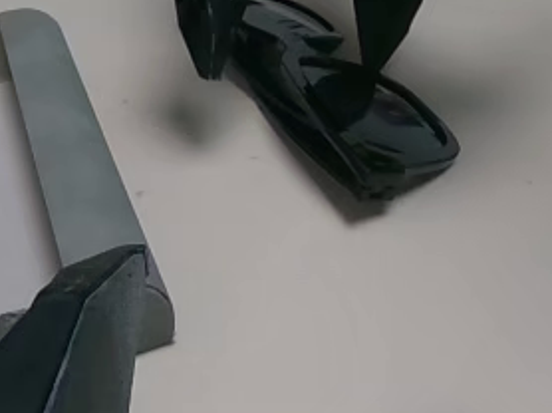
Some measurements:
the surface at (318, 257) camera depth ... 21.8 centimetres.
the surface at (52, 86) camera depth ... 24.3 centimetres.
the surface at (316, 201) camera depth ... 23.7 centimetres.
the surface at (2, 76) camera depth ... 29.3 centimetres.
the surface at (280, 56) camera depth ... 27.2 centimetres.
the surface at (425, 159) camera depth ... 23.5 centimetres.
